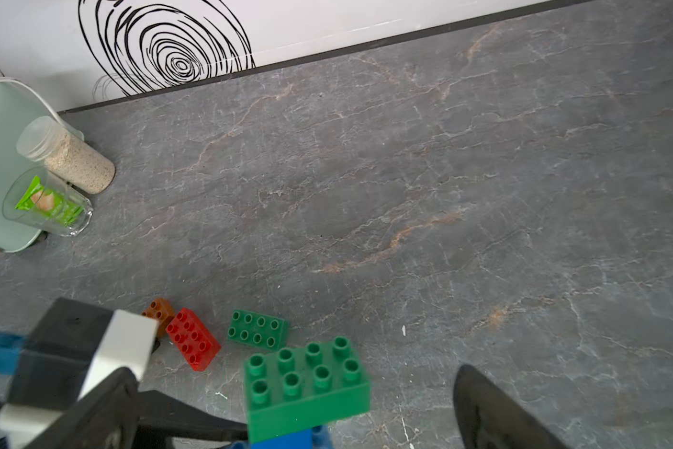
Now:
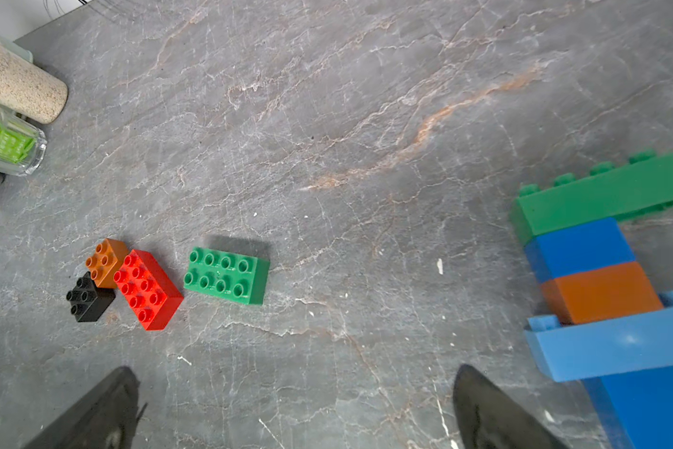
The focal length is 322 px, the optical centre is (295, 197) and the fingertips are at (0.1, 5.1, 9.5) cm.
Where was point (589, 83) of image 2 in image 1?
[486, 225]
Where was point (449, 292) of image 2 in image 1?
[409, 347]
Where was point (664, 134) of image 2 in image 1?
[522, 260]
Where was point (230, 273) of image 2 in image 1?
[264, 329]
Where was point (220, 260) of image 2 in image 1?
[257, 319]
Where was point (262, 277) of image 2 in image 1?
[285, 333]
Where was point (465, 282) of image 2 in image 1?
[418, 341]
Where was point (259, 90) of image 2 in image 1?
[282, 196]
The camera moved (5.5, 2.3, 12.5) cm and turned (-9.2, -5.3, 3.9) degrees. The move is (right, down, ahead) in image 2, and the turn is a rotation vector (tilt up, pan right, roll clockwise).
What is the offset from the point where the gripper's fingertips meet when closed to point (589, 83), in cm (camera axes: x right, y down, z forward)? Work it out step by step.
Match in image 1: (486, 225)
Lens distortion: small, but non-square pixels can throw off triangulation
Depth by eye ≈ 19.4 cm
Right of the camera ≈ 17.8 cm
Down from the camera ≈ -6.4 cm
Offset = (right, down, depth) - fingertips = (17.8, -6.4, 19.4) - (0.1, 5.1, 9.5) = (17.7, -11.5, 9.9) cm
Between the fingers? no
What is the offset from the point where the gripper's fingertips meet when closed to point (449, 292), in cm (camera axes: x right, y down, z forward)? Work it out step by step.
Match in image 1: (409, 347)
Lens distortion: small
With the camera's turn undone = (409, 347) rotated by (9.2, 5.3, -3.9) degrees = (444, 284)
Parallax in y = 284 - 292 = -8 px, too small to triangulate
Depth by eye ≈ 19.5 cm
Right of the camera ≈ 9.3 cm
Down from the camera ≈ 5.3 cm
Offset = (right, down, depth) - fingertips = (9.3, 5.3, 19.5) - (0.1, 5.1, 9.5) = (9.2, 0.2, 10.0) cm
Between the fingers? no
